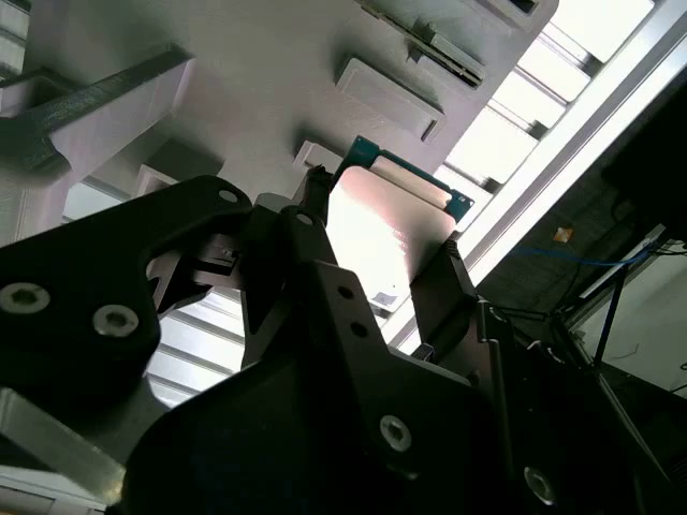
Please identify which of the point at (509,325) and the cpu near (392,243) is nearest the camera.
The point at (509,325).

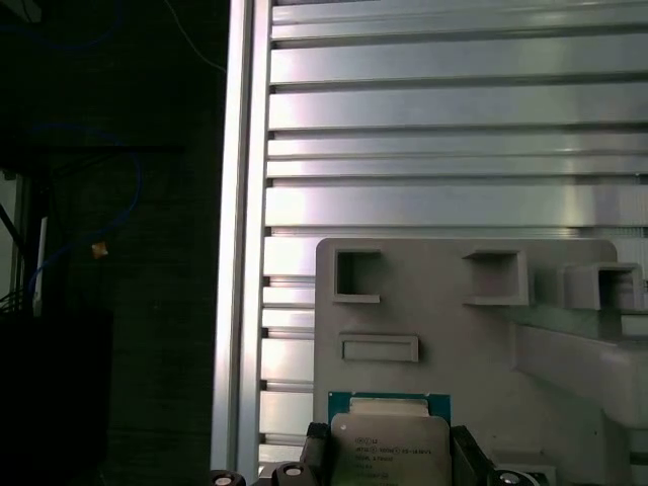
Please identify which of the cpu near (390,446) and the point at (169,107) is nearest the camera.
The cpu near (390,446).

